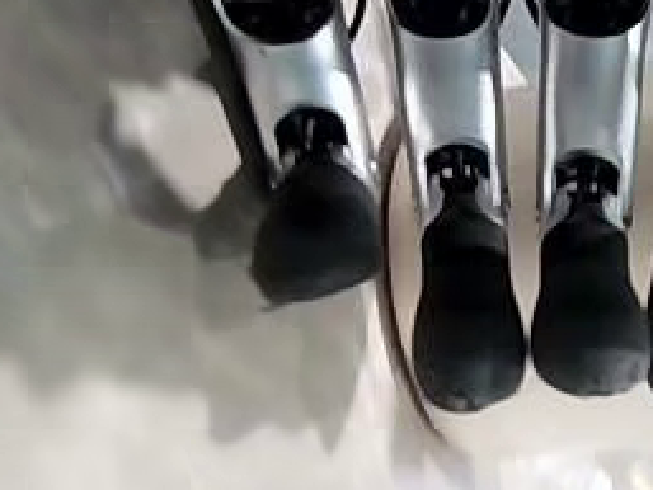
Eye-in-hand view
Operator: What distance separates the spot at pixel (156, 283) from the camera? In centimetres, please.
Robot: 11 centimetres
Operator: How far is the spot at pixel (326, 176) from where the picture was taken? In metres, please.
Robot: 0.12 metres
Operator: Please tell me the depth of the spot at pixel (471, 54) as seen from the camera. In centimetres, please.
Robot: 13 centimetres
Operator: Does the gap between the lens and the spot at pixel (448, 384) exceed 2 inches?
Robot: yes
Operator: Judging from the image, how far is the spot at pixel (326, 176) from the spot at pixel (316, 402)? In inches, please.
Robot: 2 inches
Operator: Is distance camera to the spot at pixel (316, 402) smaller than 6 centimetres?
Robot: no
